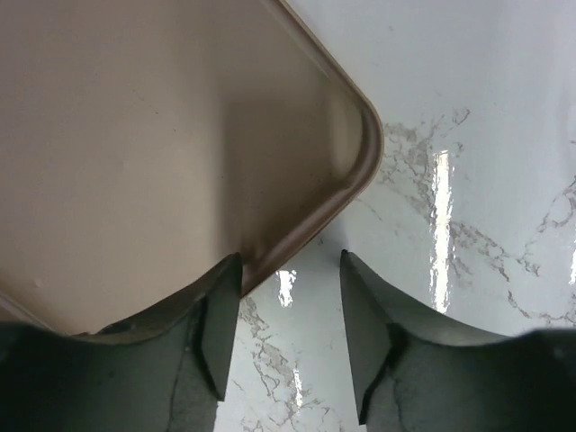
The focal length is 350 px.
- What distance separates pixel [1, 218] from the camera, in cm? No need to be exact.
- 16 cm.
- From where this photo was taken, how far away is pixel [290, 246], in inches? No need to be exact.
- 6 in.
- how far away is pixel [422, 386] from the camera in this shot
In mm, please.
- 57 mm.
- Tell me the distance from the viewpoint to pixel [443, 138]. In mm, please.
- 133 mm.
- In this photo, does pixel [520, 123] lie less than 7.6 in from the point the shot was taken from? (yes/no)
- Yes.
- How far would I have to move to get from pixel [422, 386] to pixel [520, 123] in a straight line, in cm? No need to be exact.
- 11 cm.
